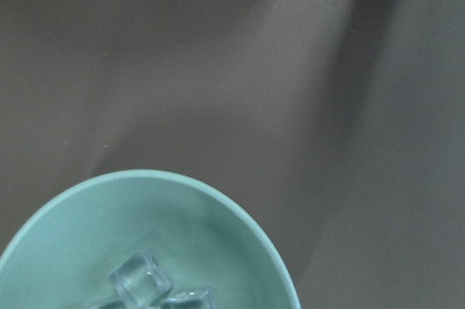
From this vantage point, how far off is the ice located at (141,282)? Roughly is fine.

approximately 19 cm

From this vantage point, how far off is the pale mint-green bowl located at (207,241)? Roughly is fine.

approximately 19 cm

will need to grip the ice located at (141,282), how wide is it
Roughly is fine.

approximately 2 cm

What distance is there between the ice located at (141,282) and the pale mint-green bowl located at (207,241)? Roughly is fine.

approximately 4 cm

